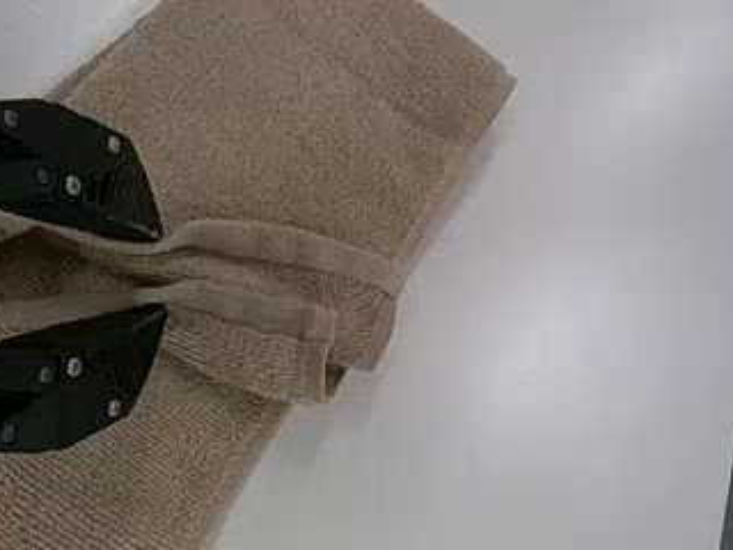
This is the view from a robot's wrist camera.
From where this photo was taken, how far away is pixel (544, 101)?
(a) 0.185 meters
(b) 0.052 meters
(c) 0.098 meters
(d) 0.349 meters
d
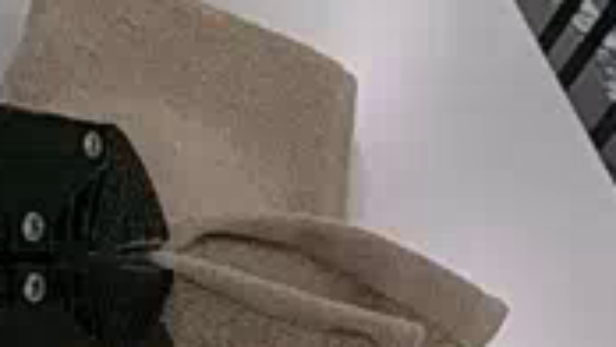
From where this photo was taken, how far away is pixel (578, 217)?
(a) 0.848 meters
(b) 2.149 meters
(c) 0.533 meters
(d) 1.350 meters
c
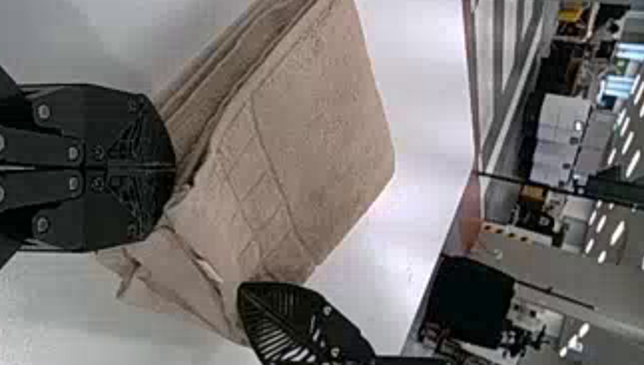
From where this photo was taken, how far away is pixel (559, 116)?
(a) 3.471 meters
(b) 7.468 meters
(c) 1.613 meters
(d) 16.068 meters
b
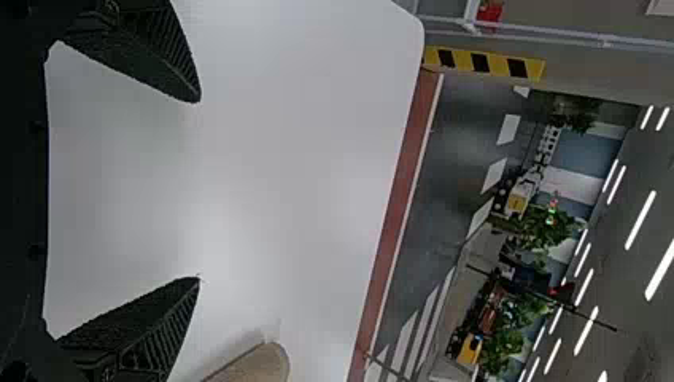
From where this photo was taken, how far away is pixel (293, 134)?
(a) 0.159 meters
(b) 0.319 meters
b
